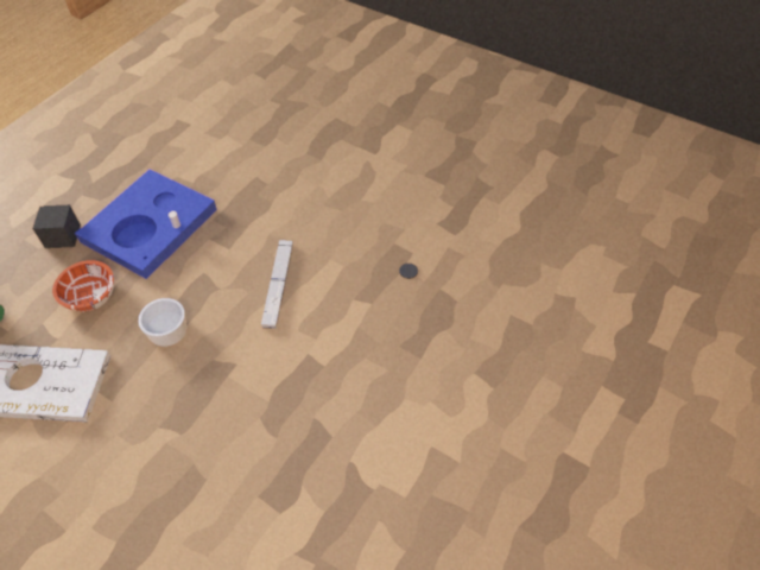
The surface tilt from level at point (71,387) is 0°.
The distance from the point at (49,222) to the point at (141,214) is 9.5 centimetres.
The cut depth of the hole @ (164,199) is 0.4 centimetres.
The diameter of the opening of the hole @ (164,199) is 2.5 centimetres.
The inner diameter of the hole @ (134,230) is 4.9 centimetres.
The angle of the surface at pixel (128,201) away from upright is 90°.
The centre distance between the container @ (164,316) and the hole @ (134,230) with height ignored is 13.1 centimetres.
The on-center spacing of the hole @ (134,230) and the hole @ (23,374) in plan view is 18.8 centimetres.
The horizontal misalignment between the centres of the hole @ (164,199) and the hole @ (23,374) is 24.1 centimetres.
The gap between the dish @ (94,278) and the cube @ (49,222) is 4.3 centimetres.
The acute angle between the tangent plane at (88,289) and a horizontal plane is 0°.
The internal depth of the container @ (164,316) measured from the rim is 1.8 centimetres.
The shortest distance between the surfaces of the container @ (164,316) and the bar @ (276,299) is 7.5 centimetres.
